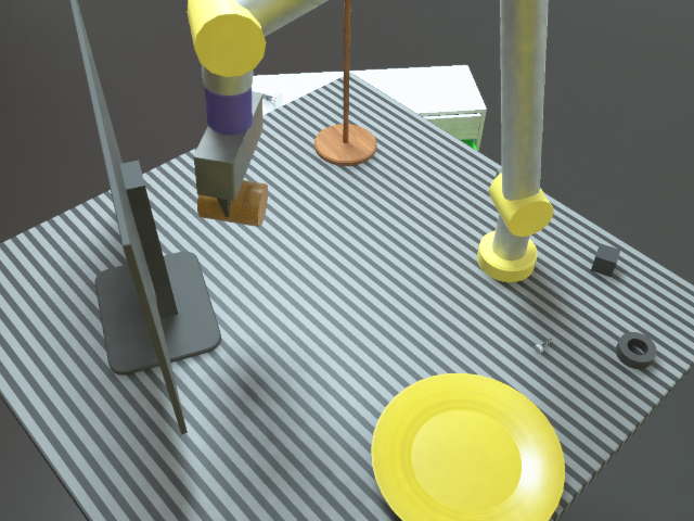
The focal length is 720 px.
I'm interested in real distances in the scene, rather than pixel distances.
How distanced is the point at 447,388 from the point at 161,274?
457mm

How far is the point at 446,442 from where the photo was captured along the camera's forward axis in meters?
1.003

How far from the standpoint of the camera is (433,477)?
96.7 centimetres

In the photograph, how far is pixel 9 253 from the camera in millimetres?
1247

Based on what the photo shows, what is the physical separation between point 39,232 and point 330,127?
590 millimetres

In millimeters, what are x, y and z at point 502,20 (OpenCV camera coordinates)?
(194, -300, 886)

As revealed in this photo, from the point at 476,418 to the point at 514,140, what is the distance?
403 millimetres

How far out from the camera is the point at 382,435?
997mm

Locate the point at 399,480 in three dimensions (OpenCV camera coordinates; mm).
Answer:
(71, 294, 956)

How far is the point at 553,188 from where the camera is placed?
275.7 cm

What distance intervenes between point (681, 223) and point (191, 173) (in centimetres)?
198.2

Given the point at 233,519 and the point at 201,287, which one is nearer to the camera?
the point at 233,519

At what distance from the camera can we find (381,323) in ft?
3.774

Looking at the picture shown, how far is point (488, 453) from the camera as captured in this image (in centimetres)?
99.2

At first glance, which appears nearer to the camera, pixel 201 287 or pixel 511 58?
pixel 511 58

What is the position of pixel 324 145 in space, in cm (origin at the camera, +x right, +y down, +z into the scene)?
(-4.4, -23.0, 143.9)

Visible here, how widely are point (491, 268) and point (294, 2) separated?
600 millimetres

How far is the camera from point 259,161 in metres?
1.425

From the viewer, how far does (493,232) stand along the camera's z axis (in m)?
1.246

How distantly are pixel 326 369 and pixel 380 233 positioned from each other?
30.7cm
